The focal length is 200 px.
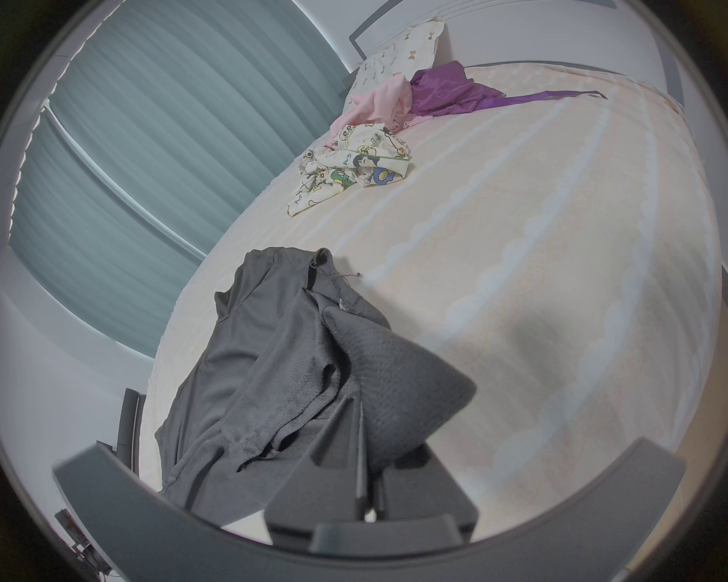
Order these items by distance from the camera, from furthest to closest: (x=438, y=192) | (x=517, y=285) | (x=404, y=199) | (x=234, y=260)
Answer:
(x=234, y=260), (x=404, y=199), (x=438, y=192), (x=517, y=285)

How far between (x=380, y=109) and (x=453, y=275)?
0.376m

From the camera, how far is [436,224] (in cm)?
16.0

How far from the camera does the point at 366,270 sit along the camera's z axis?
0.579 feet

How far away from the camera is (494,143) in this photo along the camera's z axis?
0.175 meters

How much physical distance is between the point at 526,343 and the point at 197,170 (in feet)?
5.736

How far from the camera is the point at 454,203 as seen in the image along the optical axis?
0.530ft

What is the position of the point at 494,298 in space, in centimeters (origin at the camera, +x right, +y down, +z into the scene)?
(7.9, 0.4, 10.5)

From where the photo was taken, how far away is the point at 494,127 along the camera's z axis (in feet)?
0.631

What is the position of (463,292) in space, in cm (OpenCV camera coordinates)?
(6.4, 0.1, 11.9)

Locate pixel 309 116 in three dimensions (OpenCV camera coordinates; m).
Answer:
(-0.394, -1.271, 1.112)

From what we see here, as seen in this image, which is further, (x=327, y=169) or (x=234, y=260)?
(x=234, y=260)

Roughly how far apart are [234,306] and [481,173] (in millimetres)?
366

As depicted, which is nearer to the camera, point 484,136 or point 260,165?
point 484,136

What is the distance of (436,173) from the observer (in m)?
0.199

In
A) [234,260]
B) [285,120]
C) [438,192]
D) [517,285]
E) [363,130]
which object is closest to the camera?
[517,285]

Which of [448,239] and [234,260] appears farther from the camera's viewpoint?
[234,260]

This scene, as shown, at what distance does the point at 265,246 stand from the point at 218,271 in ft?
1.067

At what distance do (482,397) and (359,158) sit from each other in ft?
0.908

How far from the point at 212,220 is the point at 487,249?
5.654ft

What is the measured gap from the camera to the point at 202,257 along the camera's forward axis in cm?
131.8

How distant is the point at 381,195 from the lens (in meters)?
0.231

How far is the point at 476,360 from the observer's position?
0.095 metres
